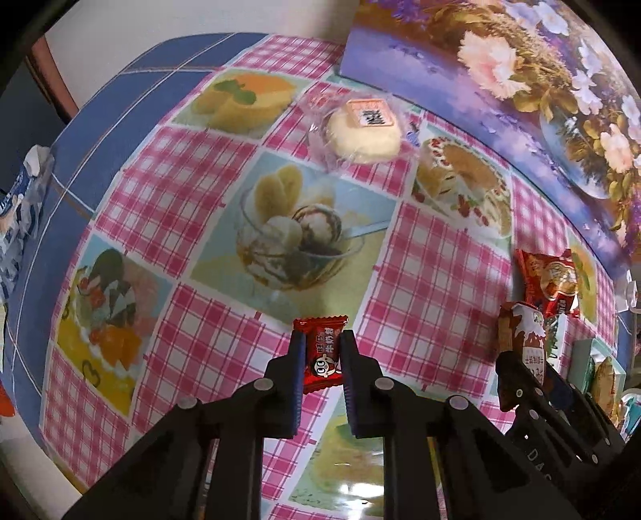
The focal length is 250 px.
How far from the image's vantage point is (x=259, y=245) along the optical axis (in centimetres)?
16.2

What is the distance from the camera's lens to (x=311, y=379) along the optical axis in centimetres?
10.5

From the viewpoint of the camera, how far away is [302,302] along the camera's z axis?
0.16 m

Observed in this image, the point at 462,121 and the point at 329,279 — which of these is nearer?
the point at 329,279

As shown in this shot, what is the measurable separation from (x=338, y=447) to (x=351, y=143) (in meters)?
0.21

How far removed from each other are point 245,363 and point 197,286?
6.0 centimetres

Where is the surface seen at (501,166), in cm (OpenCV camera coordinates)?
(21.3, -12.7, 20.8)

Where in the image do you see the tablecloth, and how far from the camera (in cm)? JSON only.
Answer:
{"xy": [424, 280], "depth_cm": 16.6}

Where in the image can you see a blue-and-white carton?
(18,212)

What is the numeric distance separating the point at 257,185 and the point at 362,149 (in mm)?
82

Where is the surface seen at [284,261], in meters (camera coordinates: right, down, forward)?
(-0.023, -0.008, 0.161)

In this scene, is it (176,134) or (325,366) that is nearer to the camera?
(325,366)

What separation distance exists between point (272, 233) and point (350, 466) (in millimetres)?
173

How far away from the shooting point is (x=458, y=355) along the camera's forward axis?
0.15 meters

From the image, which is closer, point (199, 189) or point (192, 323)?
point (192, 323)

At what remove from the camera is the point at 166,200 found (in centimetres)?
16.5

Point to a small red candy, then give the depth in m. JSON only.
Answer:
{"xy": [322, 352], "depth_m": 0.110}

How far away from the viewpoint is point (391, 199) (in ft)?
0.59

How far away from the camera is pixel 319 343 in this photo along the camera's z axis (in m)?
0.11

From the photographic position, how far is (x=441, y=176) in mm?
191
